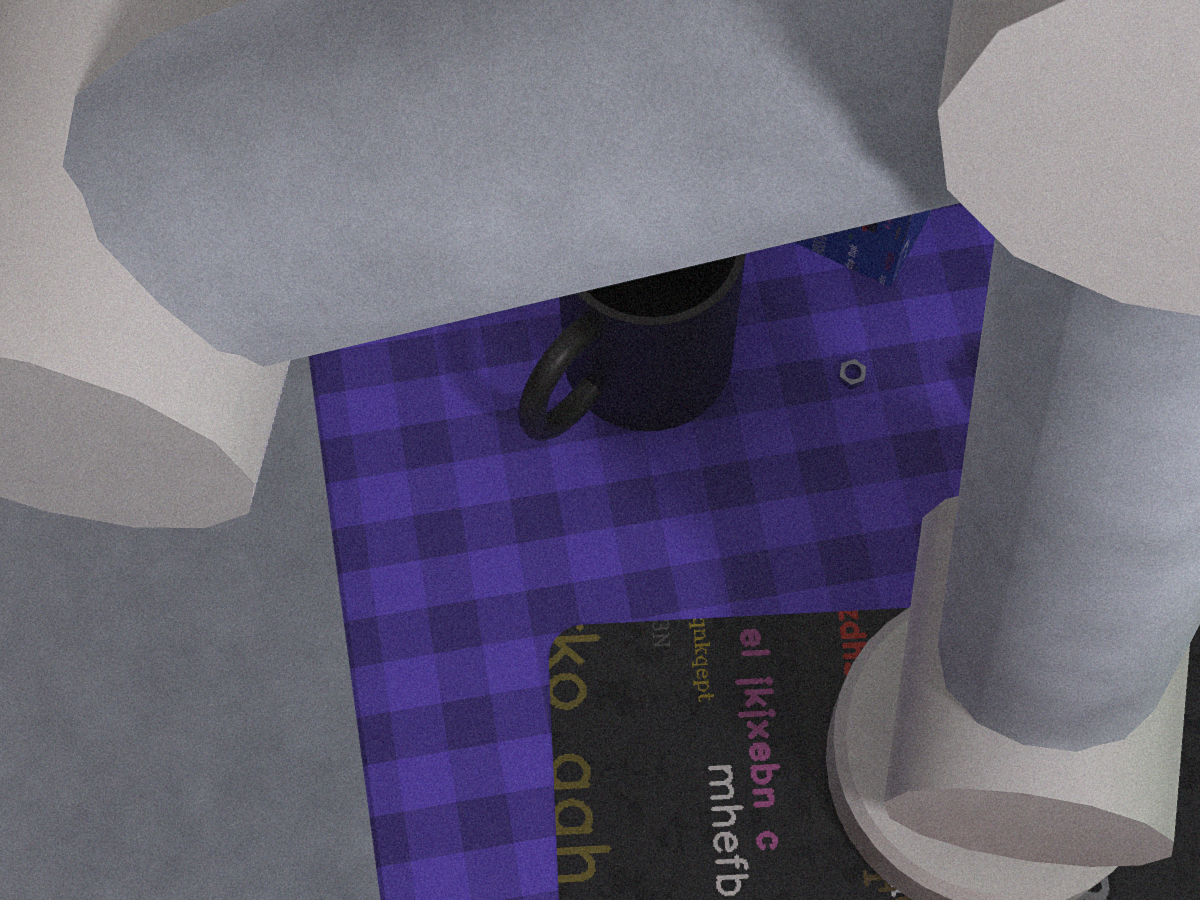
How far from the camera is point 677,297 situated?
0.783 meters

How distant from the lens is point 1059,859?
2.042ft

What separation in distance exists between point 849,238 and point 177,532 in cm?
88.6

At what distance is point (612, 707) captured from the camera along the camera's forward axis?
724 mm

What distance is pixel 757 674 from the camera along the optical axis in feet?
2.388

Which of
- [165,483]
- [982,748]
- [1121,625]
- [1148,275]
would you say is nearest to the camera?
[1148,275]

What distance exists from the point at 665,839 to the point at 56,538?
0.942 meters

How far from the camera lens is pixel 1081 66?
23.7 cm

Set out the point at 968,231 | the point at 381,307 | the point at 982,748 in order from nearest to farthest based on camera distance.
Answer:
1. the point at 381,307
2. the point at 982,748
3. the point at 968,231

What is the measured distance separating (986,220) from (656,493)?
19.11 inches

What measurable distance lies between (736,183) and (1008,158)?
4.9 centimetres

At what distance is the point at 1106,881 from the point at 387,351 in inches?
13.17

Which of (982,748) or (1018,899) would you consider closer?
(982,748)

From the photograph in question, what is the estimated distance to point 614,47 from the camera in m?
0.291

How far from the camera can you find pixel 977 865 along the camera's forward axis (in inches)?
26.21

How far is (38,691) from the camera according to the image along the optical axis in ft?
4.879

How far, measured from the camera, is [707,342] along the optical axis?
0.708 metres

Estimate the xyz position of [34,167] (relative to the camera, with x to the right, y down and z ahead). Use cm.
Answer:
(-10.3, -5.1, 35.9)

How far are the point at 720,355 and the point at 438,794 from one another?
190mm

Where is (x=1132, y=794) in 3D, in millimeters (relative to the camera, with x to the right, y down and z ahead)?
(151, 98, 562)

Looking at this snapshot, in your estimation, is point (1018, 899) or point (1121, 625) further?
point (1018, 899)

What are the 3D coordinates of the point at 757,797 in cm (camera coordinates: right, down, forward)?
(5.7, 12.5, 71.1)
